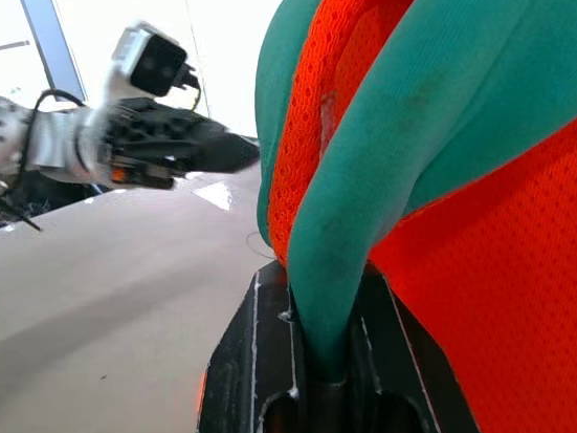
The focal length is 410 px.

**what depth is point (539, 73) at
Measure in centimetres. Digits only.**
7.1

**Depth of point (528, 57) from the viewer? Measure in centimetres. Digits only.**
6.9

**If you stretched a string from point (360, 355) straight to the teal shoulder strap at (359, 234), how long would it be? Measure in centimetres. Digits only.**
1.8

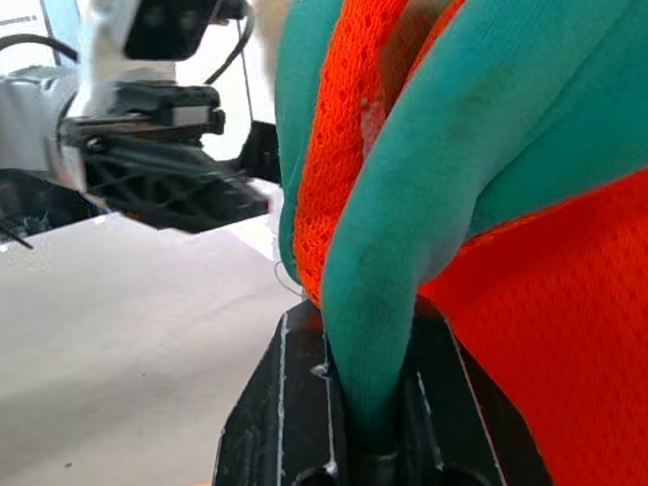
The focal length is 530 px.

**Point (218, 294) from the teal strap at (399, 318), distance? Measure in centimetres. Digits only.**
45.1

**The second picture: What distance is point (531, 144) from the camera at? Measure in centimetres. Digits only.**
7.2

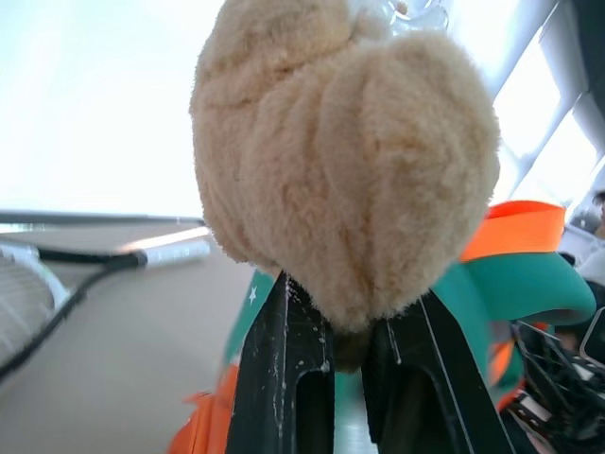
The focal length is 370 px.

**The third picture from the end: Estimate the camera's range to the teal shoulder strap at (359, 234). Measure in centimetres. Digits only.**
6.3

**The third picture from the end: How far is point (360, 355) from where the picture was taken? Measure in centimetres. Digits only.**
6.2

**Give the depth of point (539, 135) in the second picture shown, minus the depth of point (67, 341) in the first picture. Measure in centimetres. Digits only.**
-30.7

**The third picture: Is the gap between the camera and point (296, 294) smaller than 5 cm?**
No.

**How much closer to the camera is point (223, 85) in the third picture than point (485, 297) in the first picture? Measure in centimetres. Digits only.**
4.0

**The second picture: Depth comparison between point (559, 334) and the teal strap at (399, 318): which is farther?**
point (559, 334)

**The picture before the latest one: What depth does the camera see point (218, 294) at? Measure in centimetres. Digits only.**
50.1

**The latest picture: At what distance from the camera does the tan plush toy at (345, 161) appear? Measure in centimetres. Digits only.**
5.7

